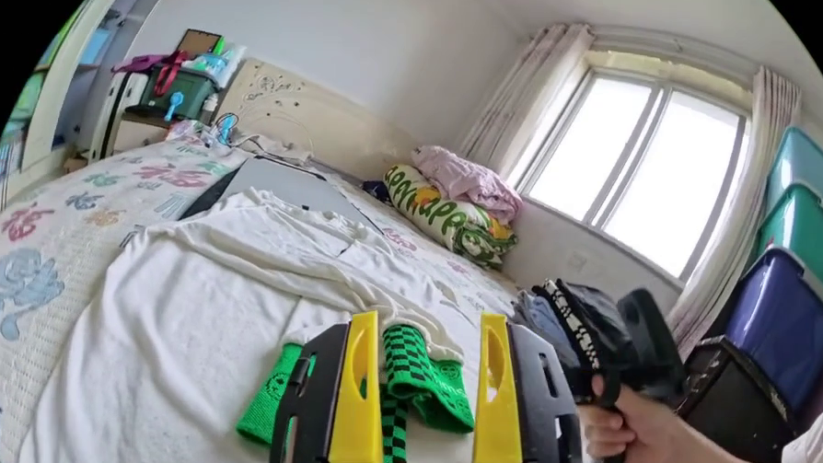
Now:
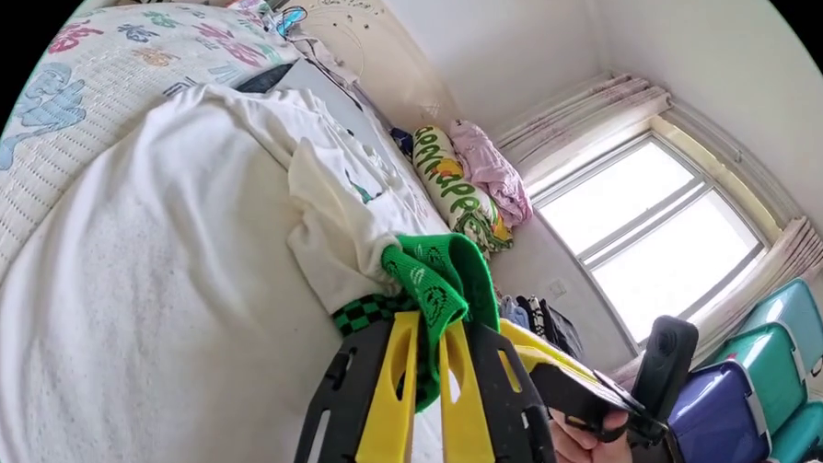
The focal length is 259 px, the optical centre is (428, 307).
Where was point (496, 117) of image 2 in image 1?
[452, 129]
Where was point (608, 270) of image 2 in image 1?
[616, 220]
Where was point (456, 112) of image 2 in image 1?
[412, 142]
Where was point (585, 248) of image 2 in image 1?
[587, 210]
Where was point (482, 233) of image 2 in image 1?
[483, 241]
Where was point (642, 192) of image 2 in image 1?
[613, 131]
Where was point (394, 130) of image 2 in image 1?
[365, 183]
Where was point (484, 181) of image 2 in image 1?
[462, 193]
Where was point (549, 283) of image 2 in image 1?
[566, 259]
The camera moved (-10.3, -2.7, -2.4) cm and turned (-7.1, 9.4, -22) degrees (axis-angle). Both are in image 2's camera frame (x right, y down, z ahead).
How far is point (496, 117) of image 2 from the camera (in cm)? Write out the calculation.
Same point in image 1: (452, 129)
Lens distortion: too large to triangulate
Depth by eye ≈ 237.7 cm
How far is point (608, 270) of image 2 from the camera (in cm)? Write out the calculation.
Same point in image 1: (616, 220)
Lens distortion: too large to triangulate
Depth by eye ≈ 190.7 cm
